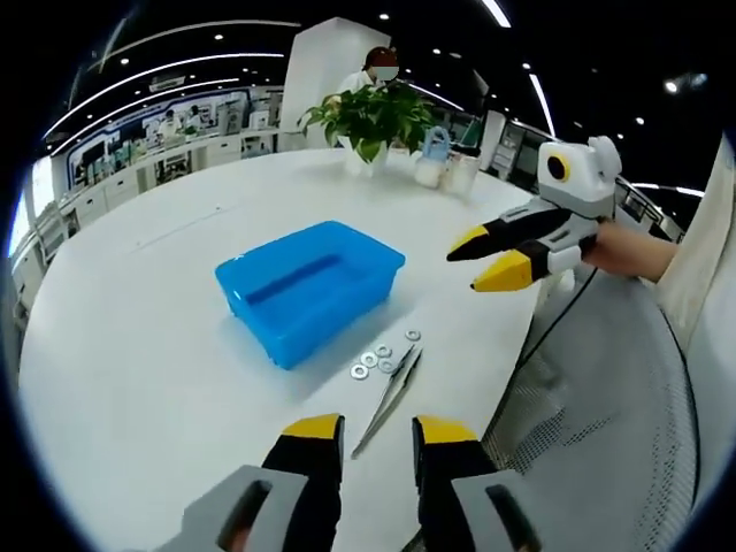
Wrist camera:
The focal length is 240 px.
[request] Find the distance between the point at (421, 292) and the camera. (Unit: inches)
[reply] 12.0 inches
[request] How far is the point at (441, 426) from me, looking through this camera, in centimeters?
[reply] 8.7 centimeters
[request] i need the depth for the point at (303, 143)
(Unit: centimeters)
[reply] 236.7 centimeters
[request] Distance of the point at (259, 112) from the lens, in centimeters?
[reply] 209.9 centimeters
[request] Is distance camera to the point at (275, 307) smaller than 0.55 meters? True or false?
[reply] true
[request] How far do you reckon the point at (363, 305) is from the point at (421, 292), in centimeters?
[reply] 9.2 centimeters
